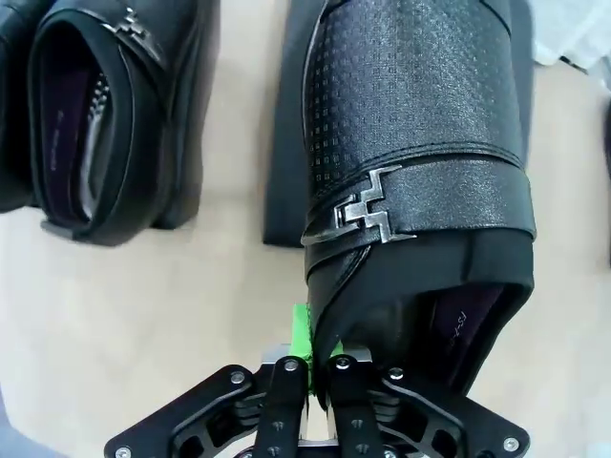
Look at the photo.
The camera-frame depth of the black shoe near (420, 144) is 9.7 centimetres.
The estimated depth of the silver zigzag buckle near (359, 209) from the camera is 10.1 centimetres.
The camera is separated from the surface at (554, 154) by 34.1 centimetres.
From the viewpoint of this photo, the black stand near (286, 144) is 23.6 centimetres away.
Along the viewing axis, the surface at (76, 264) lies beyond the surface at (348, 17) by 18.5 centimetres.
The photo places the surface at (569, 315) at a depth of 34.0 centimetres.
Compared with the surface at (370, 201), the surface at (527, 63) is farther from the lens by 12.6 centimetres.
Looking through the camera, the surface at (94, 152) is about 19.0 centimetres away.
